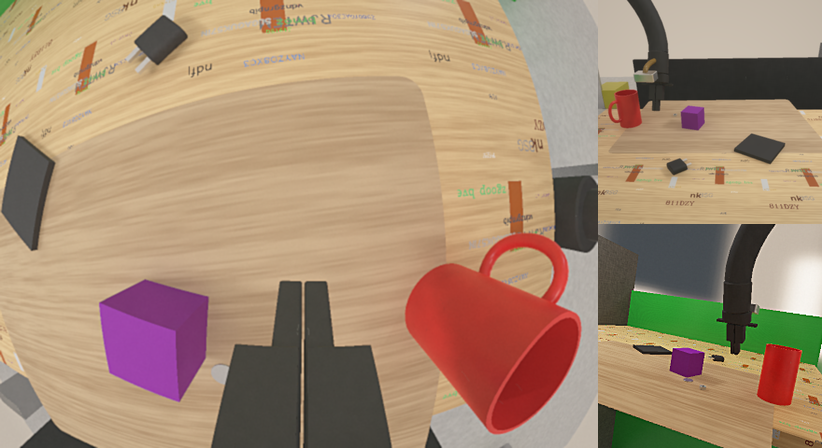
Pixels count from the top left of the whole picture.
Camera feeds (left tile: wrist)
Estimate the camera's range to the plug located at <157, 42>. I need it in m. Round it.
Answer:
About 0.15 metres
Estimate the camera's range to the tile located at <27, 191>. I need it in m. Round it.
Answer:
About 0.16 metres
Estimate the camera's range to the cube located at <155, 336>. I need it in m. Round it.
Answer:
About 0.12 metres
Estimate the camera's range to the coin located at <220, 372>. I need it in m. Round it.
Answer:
About 0.18 metres
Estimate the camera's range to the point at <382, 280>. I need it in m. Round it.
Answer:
About 0.18 metres
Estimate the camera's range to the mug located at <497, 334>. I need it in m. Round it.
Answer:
About 0.08 metres
